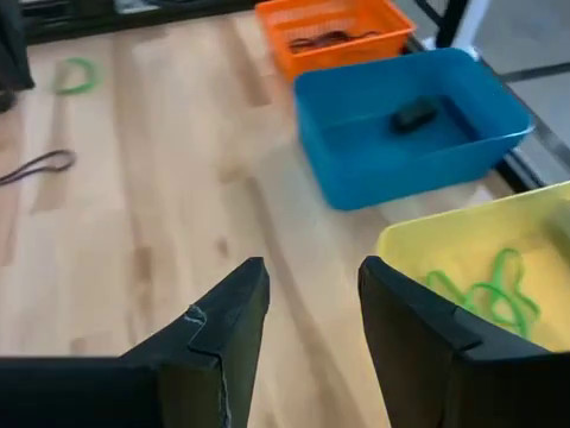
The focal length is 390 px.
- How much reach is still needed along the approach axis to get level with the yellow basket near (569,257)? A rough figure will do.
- Roughly 7 in
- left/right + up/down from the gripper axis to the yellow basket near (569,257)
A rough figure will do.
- 9 in right / 4 in down
